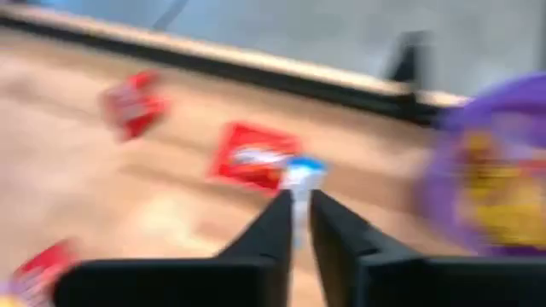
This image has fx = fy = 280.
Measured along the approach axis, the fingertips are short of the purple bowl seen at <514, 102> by 12 cm.
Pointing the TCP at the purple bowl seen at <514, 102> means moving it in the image up.
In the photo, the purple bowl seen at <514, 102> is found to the right of the gripper.
